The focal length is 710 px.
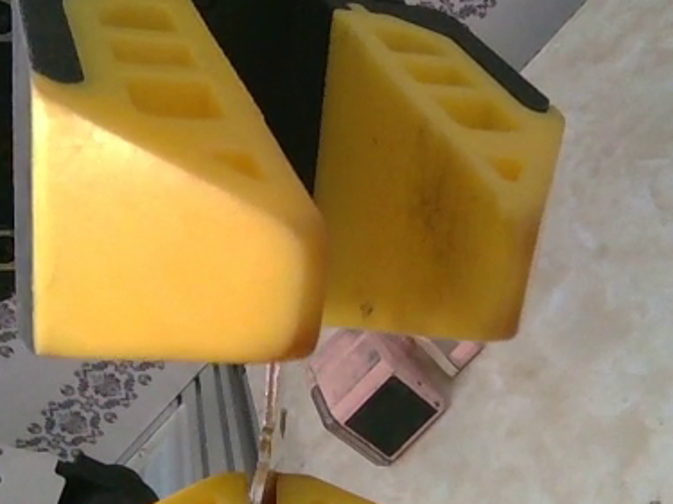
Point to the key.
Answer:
(264, 425)

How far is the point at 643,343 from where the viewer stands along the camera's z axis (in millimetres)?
369

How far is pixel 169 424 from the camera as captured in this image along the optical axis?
72.0cm

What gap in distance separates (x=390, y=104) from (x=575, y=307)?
1.125 feet

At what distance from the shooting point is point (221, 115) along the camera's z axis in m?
0.079

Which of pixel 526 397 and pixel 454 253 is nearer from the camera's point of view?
pixel 454 253

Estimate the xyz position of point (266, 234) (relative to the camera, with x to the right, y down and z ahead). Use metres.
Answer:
(-0.007, -0.002, 0.067)

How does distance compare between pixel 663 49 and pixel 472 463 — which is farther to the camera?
pixel 663 49

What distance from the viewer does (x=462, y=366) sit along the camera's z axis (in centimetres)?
45.3

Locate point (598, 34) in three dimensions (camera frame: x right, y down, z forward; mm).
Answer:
(205, -172, 581)

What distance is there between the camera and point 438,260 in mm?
93

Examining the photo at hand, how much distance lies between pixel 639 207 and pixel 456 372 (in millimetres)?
144

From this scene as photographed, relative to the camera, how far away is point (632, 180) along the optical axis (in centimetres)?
44.8

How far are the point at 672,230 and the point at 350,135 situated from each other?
336 mm

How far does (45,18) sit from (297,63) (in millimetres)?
57

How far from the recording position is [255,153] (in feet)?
0.241

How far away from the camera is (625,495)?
0.325m

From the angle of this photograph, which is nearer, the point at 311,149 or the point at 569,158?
the point at 311,149
